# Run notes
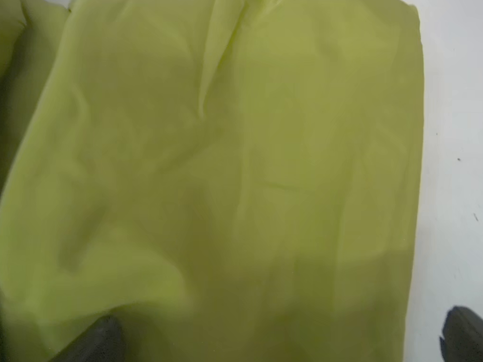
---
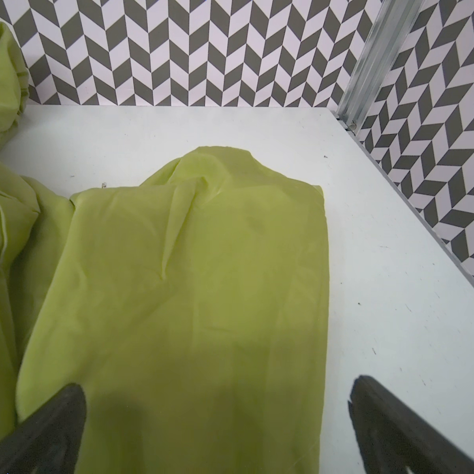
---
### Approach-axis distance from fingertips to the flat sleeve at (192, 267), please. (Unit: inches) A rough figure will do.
4 in.

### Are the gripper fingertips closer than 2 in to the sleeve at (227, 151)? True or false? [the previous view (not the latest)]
False.

